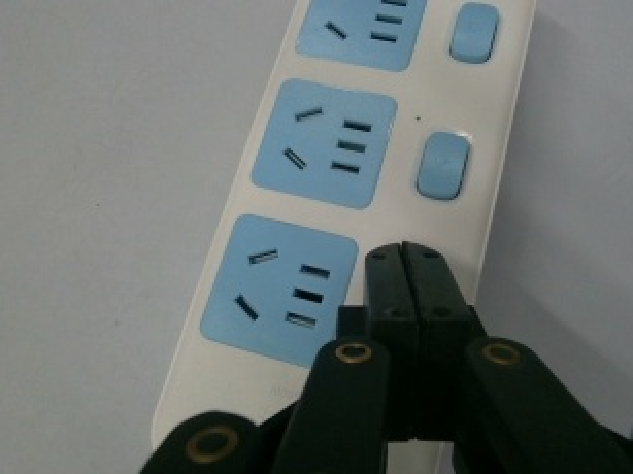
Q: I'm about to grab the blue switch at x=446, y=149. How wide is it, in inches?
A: 0.4 in
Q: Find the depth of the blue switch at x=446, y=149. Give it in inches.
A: 4.6 in
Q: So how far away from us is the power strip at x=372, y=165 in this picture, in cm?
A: 11.8 cm
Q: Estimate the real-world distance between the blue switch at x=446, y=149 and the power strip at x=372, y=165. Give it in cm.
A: 2.0 cm
